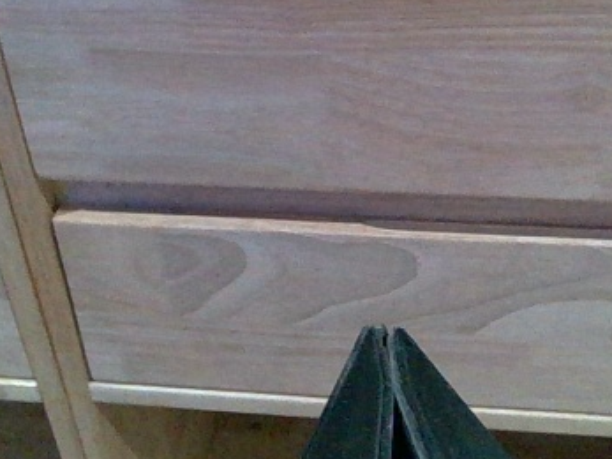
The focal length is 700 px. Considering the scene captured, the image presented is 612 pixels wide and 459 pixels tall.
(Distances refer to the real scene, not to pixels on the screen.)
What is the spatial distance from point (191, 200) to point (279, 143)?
0.073 meters

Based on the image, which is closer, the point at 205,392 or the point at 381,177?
the point at 381,177

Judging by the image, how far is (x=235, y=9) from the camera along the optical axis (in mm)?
329

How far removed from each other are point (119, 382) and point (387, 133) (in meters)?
0.277

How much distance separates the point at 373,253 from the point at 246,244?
75mm

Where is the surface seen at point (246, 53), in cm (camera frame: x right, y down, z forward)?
(-2.9, -8.6, 34.1)

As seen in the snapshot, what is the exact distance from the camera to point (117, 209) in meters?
0.424

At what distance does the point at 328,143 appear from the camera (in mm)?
367

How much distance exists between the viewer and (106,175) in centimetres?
39.7

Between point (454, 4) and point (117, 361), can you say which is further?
point (117, 361)

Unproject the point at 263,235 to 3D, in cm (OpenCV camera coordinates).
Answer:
(-2.4, 0.3, 41.0)

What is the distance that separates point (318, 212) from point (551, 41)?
15.8cm

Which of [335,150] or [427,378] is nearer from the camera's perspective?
[427,378]

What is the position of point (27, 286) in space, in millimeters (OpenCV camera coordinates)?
(-177, 36, 450)

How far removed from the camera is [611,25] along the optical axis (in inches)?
12.32

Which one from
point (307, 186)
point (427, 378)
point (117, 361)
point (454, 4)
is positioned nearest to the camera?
point (427, 378)

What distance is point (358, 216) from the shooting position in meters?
0.408

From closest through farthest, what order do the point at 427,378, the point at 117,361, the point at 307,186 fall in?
the point at 427,378 < the point at 307,186 < the point at 117,361

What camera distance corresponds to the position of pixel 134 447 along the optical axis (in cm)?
62.9

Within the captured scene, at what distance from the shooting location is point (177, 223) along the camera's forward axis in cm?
41.6

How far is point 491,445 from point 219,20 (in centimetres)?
29.2

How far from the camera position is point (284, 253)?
0.417 metres

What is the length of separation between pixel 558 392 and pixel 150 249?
27.8 cm
